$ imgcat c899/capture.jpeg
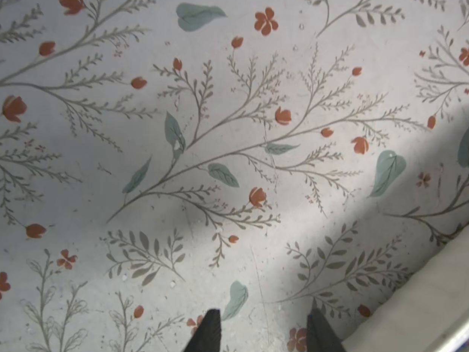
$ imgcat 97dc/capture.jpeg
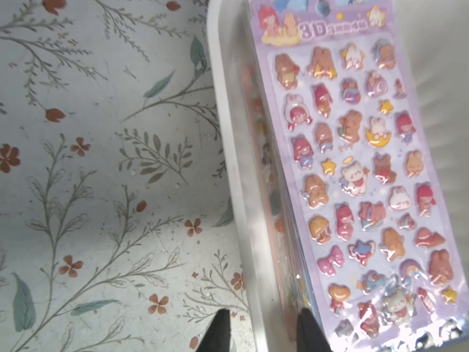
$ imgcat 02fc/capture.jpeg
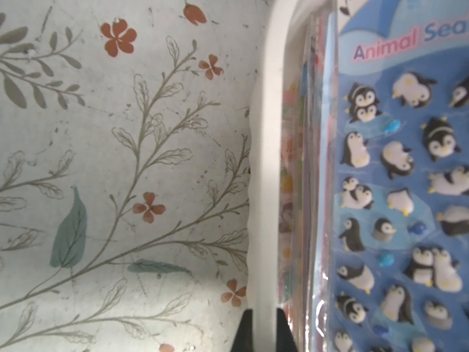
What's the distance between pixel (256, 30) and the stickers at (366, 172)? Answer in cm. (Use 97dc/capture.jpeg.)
approximately 9.8 centimetres

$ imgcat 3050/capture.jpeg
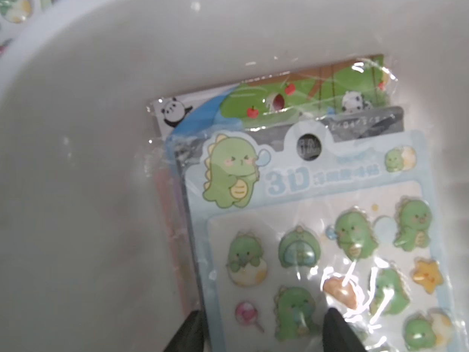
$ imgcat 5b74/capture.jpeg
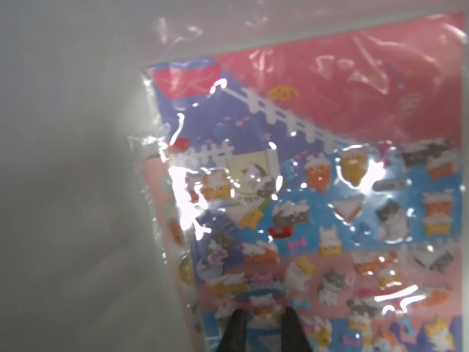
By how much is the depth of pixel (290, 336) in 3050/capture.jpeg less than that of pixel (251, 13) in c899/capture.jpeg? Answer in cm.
8.8 centimetres

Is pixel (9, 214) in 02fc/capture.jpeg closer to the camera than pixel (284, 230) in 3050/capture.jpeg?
no

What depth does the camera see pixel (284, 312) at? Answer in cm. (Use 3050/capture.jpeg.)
approximately 8.0 centimetres

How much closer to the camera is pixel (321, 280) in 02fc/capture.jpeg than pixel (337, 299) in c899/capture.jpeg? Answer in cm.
5.3 centimetres

